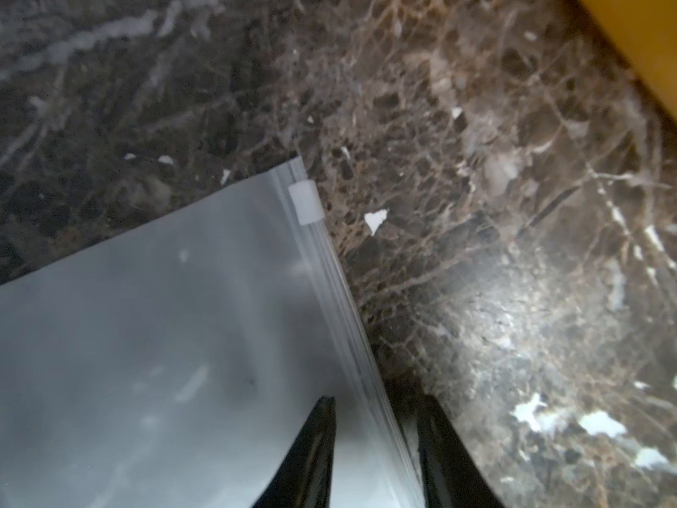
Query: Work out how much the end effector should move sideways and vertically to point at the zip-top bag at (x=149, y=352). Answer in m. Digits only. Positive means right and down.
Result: (-0.080, -0.010)
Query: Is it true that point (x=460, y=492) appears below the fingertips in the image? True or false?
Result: True
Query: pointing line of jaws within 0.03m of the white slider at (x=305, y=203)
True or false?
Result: False
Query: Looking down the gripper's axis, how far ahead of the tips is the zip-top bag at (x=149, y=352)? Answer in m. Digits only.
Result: 0.013
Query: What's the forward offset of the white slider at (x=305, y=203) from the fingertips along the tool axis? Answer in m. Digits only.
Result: 0.026
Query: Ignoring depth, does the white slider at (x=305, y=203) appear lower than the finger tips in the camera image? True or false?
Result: False
